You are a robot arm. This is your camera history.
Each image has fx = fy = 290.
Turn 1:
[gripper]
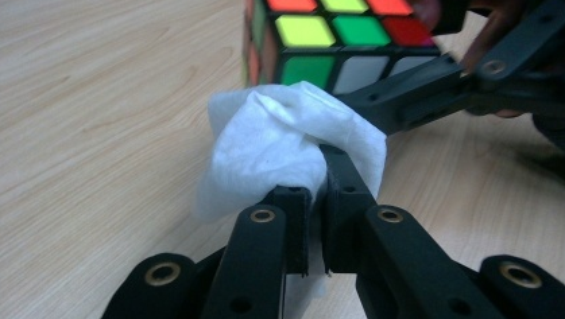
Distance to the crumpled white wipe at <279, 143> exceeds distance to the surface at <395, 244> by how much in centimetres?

Something like 3 centimeters.

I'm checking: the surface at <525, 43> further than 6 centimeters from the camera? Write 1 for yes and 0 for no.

1

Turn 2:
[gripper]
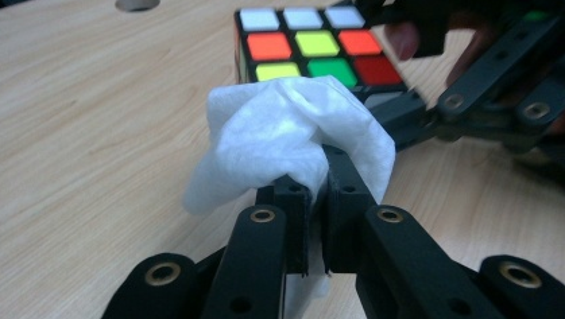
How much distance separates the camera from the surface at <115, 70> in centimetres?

I'd estimate 26 centimeters.

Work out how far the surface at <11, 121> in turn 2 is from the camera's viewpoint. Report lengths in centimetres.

22 centimeters or so.

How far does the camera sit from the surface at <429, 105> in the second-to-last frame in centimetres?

I'd say 13 centimeters.

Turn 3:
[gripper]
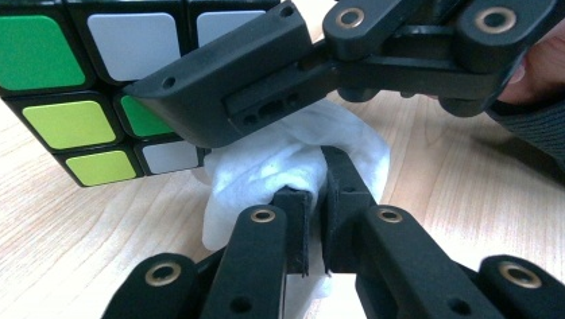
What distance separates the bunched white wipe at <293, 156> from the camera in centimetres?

The camera is 9 centimeters from the bunched white wipe at <293, 156>.

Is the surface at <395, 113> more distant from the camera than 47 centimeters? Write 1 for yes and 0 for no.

0

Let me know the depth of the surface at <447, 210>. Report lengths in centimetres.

Depth: 16 centimeters.

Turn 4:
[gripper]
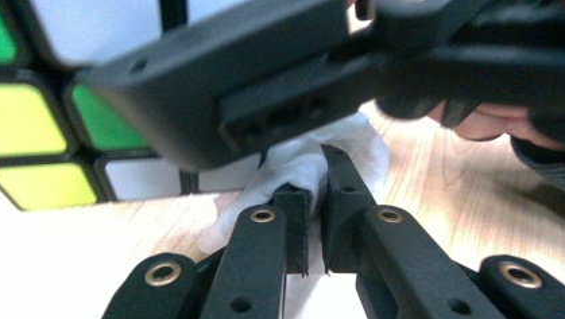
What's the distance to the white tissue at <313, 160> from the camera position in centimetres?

It's 11 centimeters away.

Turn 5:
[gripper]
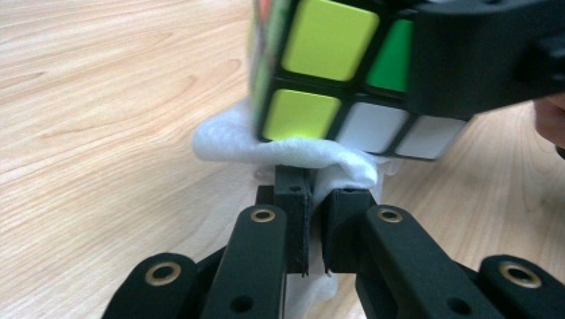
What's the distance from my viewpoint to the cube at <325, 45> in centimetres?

I'd say 8 centimeters.

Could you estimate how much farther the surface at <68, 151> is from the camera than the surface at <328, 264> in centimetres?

7 centimeters behind.

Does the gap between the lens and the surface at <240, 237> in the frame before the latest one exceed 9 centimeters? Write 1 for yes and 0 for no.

0

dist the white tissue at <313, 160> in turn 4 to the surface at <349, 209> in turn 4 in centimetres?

The distance is about 2 centimeters.

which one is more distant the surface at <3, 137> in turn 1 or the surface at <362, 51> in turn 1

I think the surface at <3, 137> in turn 1.

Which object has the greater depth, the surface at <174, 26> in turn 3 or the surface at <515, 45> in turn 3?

The surface at <174, 26> in turn 3 is further.

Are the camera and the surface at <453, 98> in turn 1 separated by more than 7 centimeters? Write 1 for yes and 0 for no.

1

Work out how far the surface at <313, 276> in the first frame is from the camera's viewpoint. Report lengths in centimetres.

Somewhere near 9 centimeters.

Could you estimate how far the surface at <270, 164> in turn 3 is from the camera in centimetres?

Approximately 9 centimeters.

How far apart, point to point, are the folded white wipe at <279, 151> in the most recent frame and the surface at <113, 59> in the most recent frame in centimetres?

roughly 18 centimeters

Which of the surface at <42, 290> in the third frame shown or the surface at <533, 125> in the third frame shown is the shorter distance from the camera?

It looks like the surface at <42, 290> in the third frame shown is nearer.

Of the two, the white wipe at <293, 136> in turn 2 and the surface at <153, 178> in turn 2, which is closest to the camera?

Pretty sure it's the white wipe at <293, 136> in turn 2.

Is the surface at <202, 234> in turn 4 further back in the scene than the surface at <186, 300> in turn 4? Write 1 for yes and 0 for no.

1

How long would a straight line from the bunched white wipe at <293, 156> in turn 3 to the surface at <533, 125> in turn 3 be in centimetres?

They're about 13 centimeters apart.

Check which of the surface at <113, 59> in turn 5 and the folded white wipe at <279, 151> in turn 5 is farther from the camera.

My answer is the surface at <113, 59> in turn 5.

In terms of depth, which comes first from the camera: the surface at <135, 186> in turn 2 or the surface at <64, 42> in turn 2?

Closer: the surface at <135, 186> in turn 2

